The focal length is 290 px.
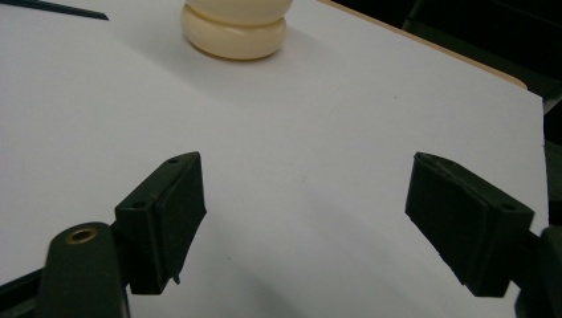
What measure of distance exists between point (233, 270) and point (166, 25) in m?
0.27

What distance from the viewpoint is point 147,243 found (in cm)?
6.6

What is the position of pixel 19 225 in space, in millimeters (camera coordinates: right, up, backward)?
(-124, -32, -136)

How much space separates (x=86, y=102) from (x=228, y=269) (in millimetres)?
158

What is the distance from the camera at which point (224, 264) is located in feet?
0.46

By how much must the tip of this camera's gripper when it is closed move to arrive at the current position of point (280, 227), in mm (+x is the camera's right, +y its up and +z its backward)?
(-9, -31, -47)

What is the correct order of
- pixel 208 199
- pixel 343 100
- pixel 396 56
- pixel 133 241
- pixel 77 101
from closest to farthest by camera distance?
pixel 133 241 < pixel 208 199 < pixel 77 101 < pixel 343 100 < pixel 396 56

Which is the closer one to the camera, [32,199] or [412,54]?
[32,199]

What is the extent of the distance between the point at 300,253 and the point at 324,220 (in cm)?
2.6

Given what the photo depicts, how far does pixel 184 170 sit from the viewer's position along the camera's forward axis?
0.278ft

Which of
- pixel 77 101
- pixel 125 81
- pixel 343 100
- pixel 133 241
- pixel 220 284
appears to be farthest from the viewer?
pixel 343 100

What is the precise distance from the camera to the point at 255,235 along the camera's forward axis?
0.15 m

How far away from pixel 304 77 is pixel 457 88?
17.9 centimetres

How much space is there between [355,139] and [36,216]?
201 millimetres

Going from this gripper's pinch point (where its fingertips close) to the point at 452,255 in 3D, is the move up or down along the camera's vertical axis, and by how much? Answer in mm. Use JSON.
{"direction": "down", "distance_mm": 20}

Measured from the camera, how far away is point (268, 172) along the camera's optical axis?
0.18 meters

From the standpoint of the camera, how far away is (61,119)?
0.610 feet

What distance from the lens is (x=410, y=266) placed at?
6.18 inches

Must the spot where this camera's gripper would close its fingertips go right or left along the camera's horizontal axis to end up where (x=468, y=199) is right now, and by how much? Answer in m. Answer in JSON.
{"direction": "right", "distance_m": 0.039}

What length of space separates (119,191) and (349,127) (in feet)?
0.55

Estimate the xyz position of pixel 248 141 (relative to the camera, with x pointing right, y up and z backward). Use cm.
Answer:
(-2.2, 1.2, -20.1)

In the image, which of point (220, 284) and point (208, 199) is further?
point (208, 199)

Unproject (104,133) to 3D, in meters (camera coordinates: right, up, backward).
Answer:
(-0.113, 0.016, -0.184)

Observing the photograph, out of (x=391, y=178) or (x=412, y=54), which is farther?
(x=412, y=54)

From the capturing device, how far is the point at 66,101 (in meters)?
0.20

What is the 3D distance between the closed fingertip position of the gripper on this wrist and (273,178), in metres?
0.07

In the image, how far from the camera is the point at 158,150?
18.1 centimetres
